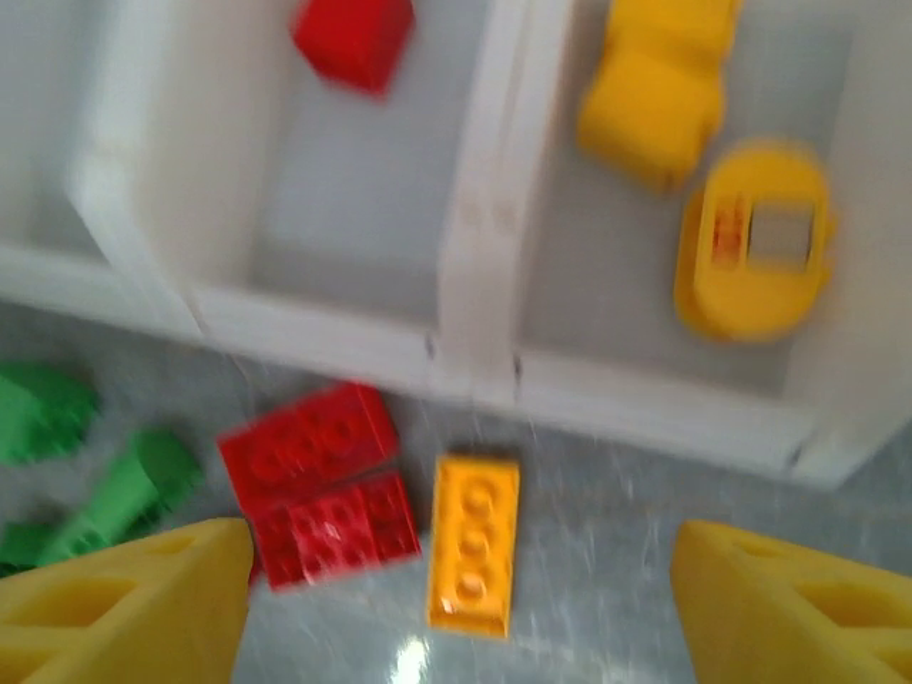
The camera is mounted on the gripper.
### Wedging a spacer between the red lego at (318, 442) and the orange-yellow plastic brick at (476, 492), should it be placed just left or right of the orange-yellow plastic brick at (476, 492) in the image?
Left.

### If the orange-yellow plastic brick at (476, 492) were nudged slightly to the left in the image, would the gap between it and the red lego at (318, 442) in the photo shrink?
Yes.

